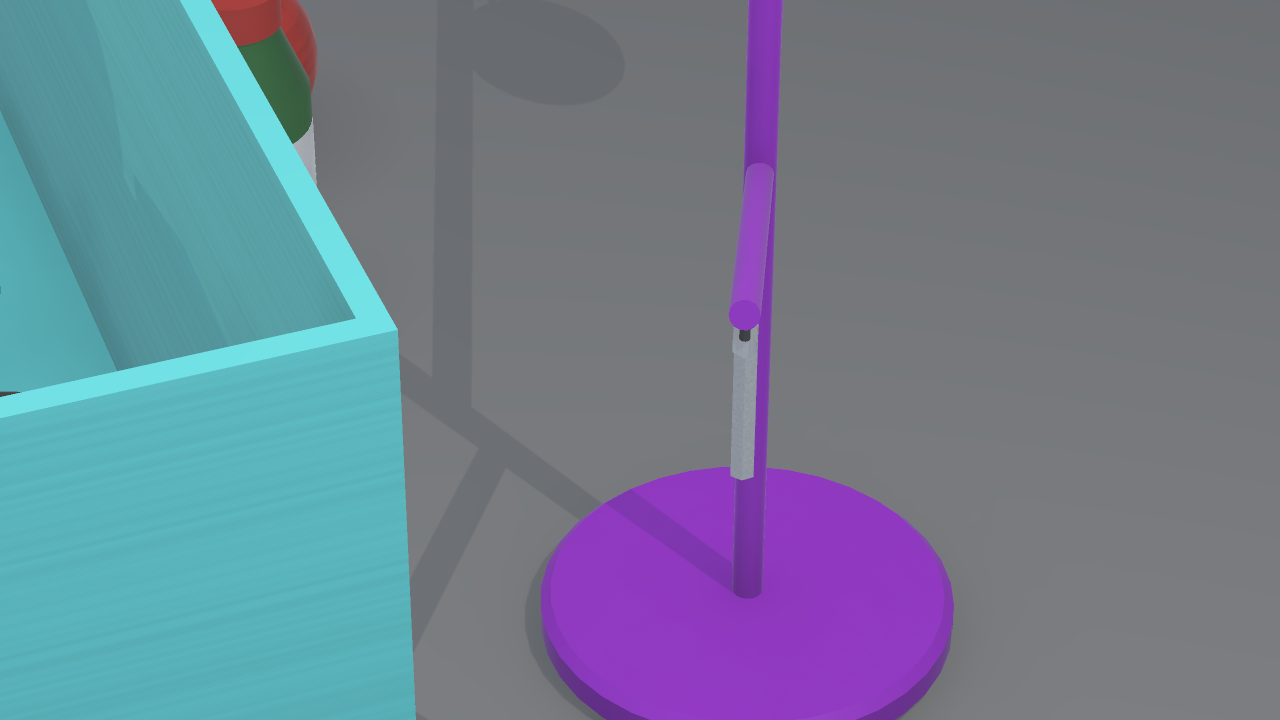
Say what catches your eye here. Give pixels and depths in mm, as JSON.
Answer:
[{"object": "hex key", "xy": [744, 405], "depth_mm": 833}]

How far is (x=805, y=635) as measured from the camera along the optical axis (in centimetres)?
99.5

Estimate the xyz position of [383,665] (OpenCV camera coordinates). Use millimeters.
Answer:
(-62, 74, 823)

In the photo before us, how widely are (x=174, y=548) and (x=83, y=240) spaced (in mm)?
362

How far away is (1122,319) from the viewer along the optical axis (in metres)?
1.146

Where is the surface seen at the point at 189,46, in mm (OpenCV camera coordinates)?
(-117, -81, 883)

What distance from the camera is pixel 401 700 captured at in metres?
0.832

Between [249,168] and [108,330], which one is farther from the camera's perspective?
[108,330]

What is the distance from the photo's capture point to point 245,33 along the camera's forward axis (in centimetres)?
107.1

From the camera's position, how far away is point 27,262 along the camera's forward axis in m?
1.164

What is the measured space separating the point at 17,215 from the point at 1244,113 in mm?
444

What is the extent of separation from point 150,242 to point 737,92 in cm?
32.0

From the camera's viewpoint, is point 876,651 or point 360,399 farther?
point 876,651

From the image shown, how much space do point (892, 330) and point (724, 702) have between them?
0.685ft

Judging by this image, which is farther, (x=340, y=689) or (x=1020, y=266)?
(x=1020, y=266)

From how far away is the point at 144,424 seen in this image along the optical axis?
2.478ft

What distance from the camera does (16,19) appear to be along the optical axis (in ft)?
3.793

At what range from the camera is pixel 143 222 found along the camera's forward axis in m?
1.006
